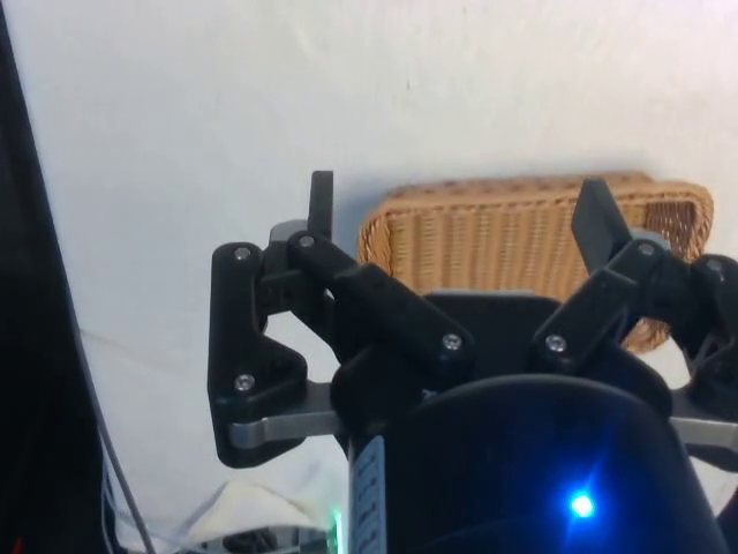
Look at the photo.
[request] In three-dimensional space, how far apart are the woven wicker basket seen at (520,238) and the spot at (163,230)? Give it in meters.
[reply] about 0.323 meters
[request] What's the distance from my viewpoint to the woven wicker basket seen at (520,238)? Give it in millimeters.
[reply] about 646 millimeters
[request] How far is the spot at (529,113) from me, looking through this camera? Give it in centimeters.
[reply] about 58.1 centimeters
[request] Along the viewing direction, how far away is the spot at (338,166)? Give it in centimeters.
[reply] about 59.8 centimeters
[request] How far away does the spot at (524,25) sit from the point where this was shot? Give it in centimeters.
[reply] about 53.5 centimeters
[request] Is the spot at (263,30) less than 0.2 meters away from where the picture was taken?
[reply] no
